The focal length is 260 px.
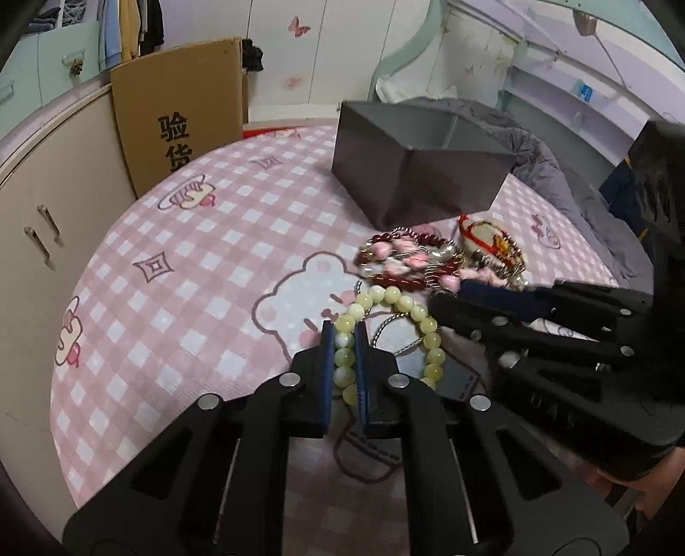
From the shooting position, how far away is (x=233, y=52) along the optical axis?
53.0 cm

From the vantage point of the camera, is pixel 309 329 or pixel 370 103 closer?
pixel 309 329

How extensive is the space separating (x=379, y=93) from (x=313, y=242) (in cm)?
150.2

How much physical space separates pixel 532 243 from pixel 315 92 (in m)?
1.500

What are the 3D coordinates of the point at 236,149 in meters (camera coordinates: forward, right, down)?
(0.242, -0.113, -0.121)

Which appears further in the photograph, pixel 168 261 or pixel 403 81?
pixel 403 81

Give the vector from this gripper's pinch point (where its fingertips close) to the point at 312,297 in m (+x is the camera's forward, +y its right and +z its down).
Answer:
(0.013, -0.017, -0.017)

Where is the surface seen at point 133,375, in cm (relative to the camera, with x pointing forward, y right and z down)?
(9.2, -10.6, 5.6)

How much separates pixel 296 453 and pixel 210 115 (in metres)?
0.887

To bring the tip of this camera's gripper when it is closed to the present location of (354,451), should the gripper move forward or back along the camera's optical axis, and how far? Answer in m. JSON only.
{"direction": "back", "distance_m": 0.037}

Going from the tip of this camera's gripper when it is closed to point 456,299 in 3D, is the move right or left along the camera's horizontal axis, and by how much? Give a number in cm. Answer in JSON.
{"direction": "right", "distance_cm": 5.8}

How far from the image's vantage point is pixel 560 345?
68mm

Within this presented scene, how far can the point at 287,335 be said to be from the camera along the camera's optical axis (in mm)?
126

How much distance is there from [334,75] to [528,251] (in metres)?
1.510

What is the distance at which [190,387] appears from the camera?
98 mm

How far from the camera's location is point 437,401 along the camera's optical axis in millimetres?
66

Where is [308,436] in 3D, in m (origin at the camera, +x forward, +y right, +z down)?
(0.067, -0.011, 0.052)

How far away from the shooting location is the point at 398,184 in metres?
0.158

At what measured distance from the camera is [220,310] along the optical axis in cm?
12.8

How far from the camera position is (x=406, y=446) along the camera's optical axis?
0.187ft

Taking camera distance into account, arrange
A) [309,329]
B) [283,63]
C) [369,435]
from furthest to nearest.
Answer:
[283,63], [309,329], [369,435]

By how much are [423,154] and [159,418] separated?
20.0 cm

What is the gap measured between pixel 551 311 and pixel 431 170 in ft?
0.372

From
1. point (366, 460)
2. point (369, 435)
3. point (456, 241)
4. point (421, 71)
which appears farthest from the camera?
point (421, 71)

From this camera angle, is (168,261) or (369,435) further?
(168,261)

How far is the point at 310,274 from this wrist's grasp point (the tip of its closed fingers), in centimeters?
4.2

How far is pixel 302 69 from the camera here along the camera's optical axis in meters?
1.165
